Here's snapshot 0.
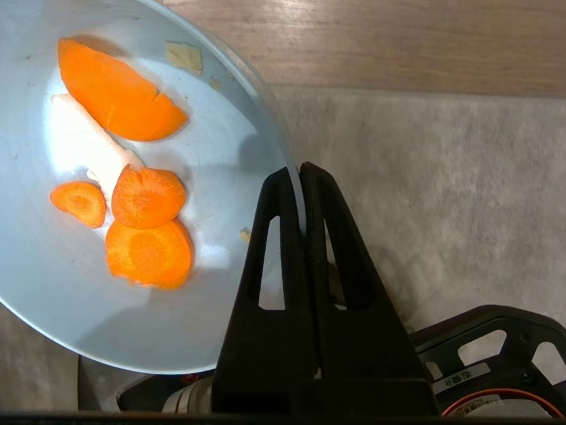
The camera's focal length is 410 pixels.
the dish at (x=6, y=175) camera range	143 mm
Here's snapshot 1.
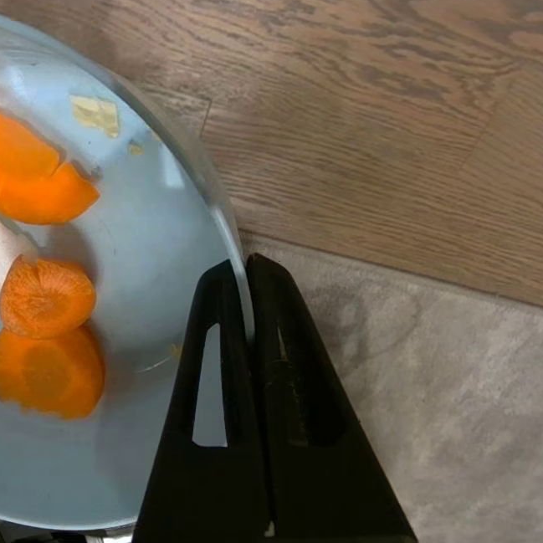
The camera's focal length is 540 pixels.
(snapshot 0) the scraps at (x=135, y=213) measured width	25 mm
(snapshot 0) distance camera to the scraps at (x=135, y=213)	143 mm
